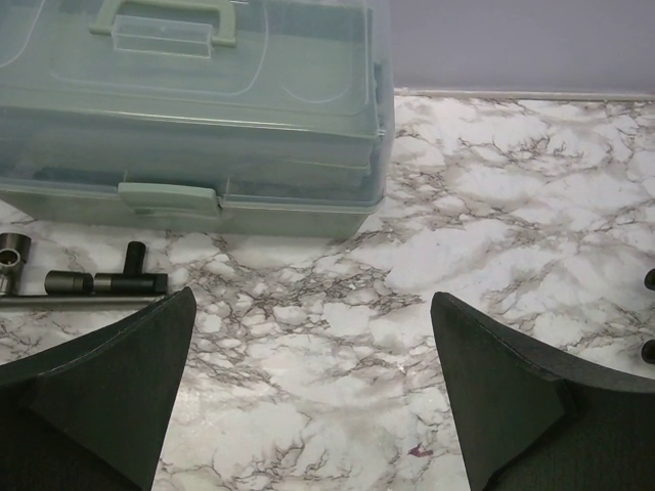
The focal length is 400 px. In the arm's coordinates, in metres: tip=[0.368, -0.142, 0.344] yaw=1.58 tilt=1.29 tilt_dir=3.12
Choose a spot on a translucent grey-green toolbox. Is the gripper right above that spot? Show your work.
Translucent grey-green toolbox: pixel (235, 117)
Spot straight below the gripper: (289, 386)
Gap right in the picture ≈ -0.056 m
Gap up in the picture ≈ 0.186 m
Picture right, in the arm's axes = (cos(yaw), sin(yaw)) = (cos(1.58), sin(1.58)) = (-0.009, 1.000)
Picture up, in the arm's axes = (-sin(yaw), cos(yaw)) = (-1.000, -0.009)
Move = gap right × picture right + gap up × picture up = -0.056 × (-0.009, 1.000) + 0.186 × (-1.000, -0.009) = (-0.185, -0.058) m
Target = tip + move = (0.368, -0.142) + (-0.185, -0.058) = (0.183, -0.200) m
Distance to move = √((-0.185)² + (-0.058)²) = 0.194 m
Lined up (within 0.02 m)? 0.194 ≥ 0.02, so no
